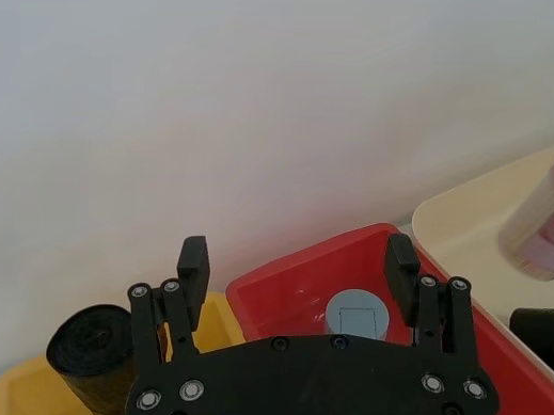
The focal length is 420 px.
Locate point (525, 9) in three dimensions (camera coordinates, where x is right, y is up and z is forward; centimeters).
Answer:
(24.5, 19.6, 40.0)

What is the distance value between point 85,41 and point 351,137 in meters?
0.239

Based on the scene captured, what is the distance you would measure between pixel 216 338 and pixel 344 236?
156 mm

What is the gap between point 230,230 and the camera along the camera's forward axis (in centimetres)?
40.4

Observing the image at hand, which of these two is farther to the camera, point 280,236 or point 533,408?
point 280,236

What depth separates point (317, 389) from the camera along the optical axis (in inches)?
4.17

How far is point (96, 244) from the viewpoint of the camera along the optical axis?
0.350 meters

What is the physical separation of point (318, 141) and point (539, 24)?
26.8cm

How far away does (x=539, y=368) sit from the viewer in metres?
0.288

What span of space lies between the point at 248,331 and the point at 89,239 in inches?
5.88

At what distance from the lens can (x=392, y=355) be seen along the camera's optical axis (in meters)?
0.115

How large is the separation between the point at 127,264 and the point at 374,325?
0.217 metres

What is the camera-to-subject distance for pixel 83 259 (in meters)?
0.354

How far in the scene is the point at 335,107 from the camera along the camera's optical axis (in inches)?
14.76

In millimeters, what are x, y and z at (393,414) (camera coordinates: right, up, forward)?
(28, -50, 101)

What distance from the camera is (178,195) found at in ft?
1.172

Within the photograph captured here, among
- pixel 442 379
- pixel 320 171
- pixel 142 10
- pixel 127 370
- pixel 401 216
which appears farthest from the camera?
pixel 401 216

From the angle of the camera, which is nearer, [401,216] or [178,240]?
[178,240]

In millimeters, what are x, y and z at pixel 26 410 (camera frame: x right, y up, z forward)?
(-198, -160, 337)

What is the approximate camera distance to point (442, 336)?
0.137m

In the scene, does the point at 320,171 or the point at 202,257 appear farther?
the point at 320,171

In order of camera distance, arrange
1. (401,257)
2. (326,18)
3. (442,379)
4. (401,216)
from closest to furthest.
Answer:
(442,379)
(401,257)
(326,18)
(401,216)

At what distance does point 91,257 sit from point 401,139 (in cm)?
31.7
